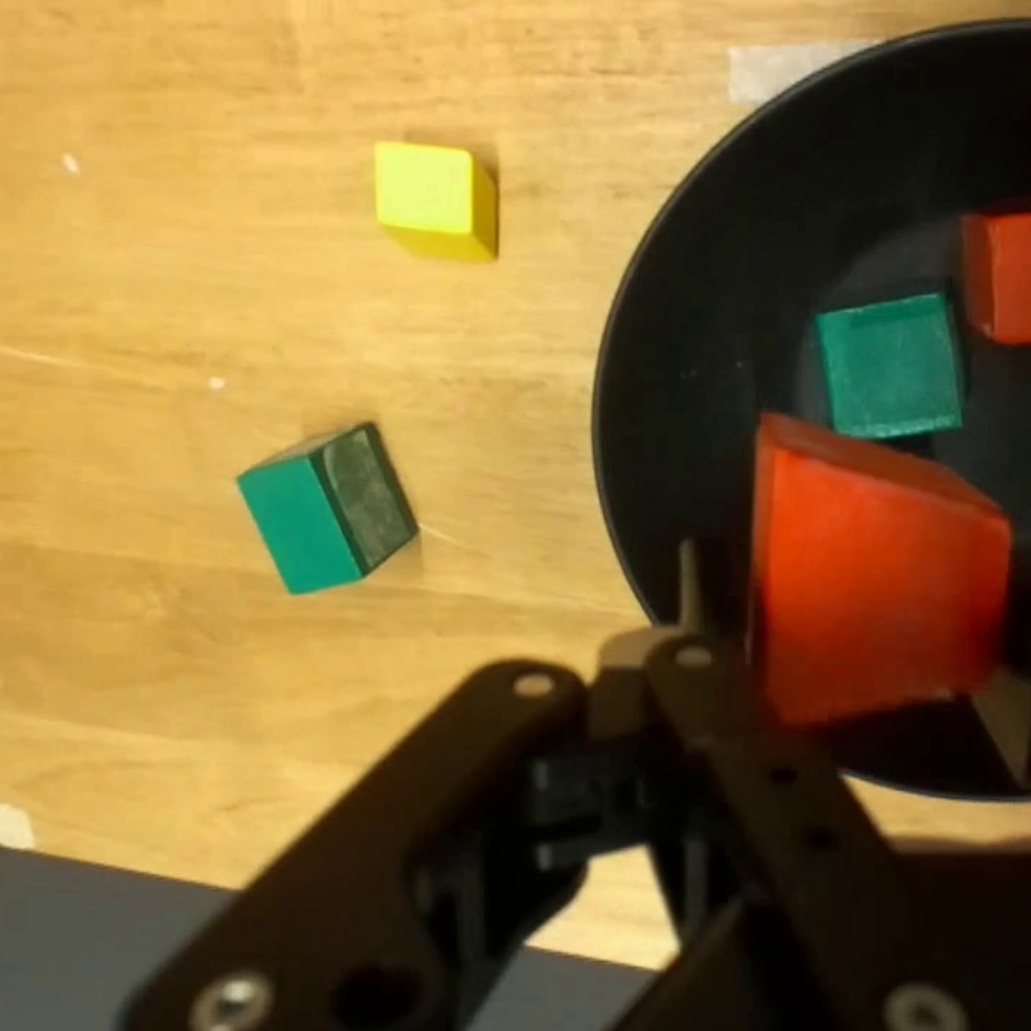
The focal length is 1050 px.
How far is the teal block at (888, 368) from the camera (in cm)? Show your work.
Real span ≈ 3.3 cm
Endpoints: (822, 378), (961, 359)
Span in pixels = √((961 − 822)² + (378 − 359)²) = 140 px
Distance from the camera = focal length × real span / span in pixels = 1050 × 3.3 / 140 = 24.8 cm
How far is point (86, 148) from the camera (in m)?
0.32
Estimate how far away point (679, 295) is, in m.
0.25
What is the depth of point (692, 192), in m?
0.22
